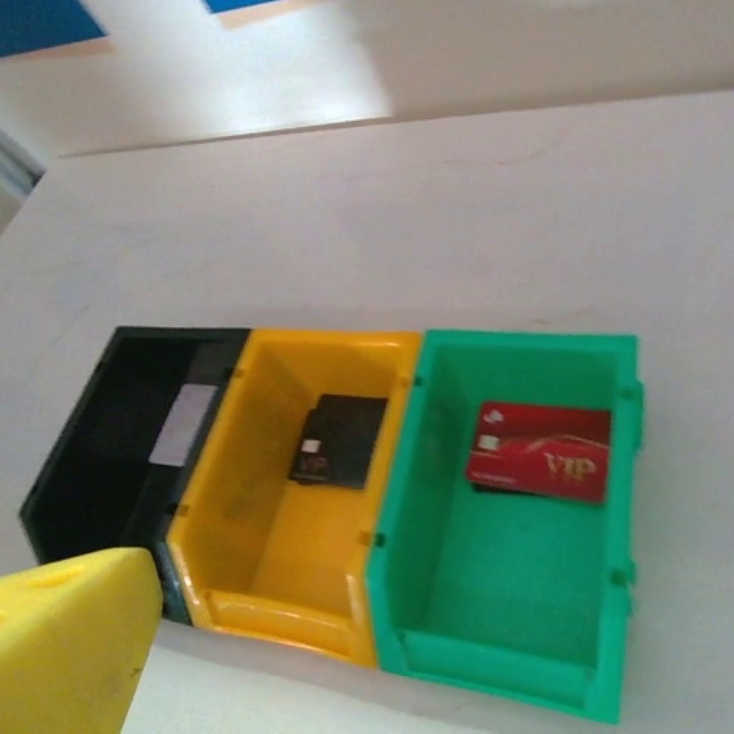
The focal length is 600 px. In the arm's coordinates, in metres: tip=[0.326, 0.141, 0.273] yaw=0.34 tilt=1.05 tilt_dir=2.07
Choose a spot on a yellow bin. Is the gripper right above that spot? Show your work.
Yellow bin: at (271, 549)
Going straight down, the gripper lands at: (580, 684)
Gap right in the picture: about -0.193 m
Gap up in the picture: about 0.084 m
Picture right, in the arm's axes = (cos(yaw), sin(yaw)) = (cos(0.34), sin(0.34)) = (0.943, 0.333)
Picture up, in the arm's axes = (-sin(yaw), cos(yaw)) = (-0.333, 0.943)
Move = gap right * picture right + gap up * picture up = -0.193 * (0.943, 0.333) + 0.084 * (-0.333, 0.943) = (-0.210, 0.015) m
Goal = tip + move = (0.326, 0.141) + (-0.210, 0.015) = (0.116, 0.156) m
Distance to move = sqrt((-0.210)^2 + 0.015^2) = 0.211 m
Lined up (within 0.02 m)? 0.211 >= 0.02, so no
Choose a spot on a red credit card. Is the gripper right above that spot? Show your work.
Red credit card: at (539, 450)
Going straight down, the gripper lands at: (580, 684)
Gap right in the picture: about -0.014 m
Gap up in the picture: about 0.129 m
Picture right, in the arm's axes = (cos(yaw), sin(yaw)) = (cos(0.34), sin(0.34)) = (0.943, 0.333)
Picture up, in the arm's axes = (-sin(yaw), cos(yaw)) = (-0.333, 0.943)
Move = gap right * picture right + gap up * picture up = -0.014 * (0.943, 0.333) + 0.129 * (-0.333, 0.943) = (-0.056, 0.117) m
Goal = tip + move = (0.326, 0.141) + (-0.056, 0.117) = (0.270, 0.258) m
Distance to move = sqrt((-0.056)^2 + 0.117^2) = 0.130 m
Lined up (within 0.02 m)? 0.130 >= 0.02, so no
